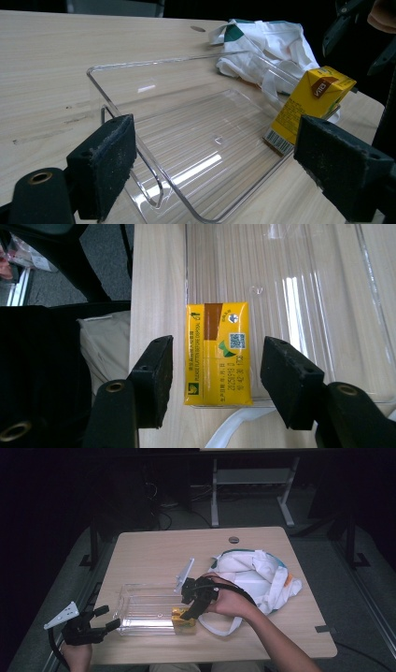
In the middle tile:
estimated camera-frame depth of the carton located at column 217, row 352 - 0.122m
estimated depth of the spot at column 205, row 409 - 0.223m
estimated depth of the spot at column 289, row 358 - 0.077m
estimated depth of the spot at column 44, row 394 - 0.259m
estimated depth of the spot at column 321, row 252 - 0.260m
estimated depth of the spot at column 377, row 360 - 0.222m
